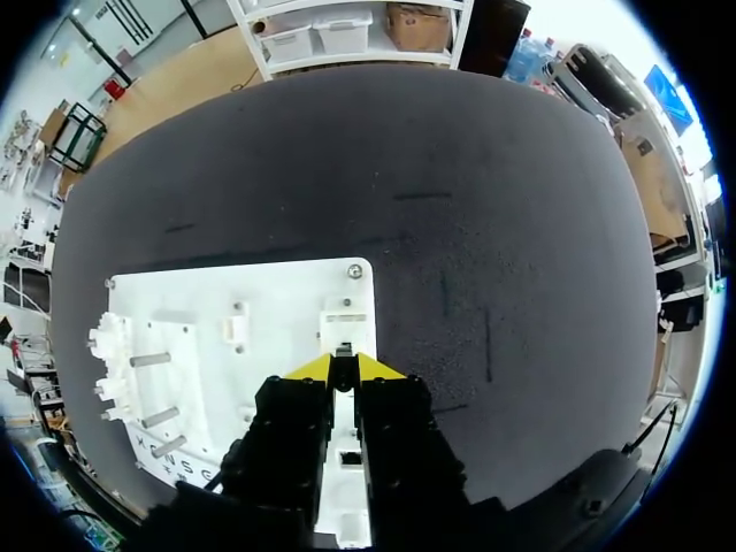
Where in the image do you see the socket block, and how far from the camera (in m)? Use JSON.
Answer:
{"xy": [343, 316], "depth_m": 0.134}

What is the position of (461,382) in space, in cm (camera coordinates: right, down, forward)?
(7.7, 8.2, 14.9)

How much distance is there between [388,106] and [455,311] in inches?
7.46

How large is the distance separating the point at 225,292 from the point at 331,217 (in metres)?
0.096

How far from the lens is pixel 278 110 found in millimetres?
198

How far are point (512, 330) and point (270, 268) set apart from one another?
0.603 ft

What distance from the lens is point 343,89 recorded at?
198 millimetres

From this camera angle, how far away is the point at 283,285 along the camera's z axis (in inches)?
6.28

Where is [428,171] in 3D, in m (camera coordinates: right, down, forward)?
(0.059, -0.077, 0.176)

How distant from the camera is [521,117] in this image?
0.601ft

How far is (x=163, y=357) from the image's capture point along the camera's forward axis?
0.142m

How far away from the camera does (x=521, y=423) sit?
0.137 m

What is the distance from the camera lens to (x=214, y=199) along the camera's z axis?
18.5 centimetres

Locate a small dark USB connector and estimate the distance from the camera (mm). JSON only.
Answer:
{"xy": [343, 349], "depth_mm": 129}

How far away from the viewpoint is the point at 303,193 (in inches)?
7.05

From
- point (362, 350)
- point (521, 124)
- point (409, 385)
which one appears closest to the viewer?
point (409, 385)

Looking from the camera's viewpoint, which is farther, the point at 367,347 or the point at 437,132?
the point at 437,132

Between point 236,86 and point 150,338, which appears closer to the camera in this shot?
point 150,338

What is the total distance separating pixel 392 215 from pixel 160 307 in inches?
8.35
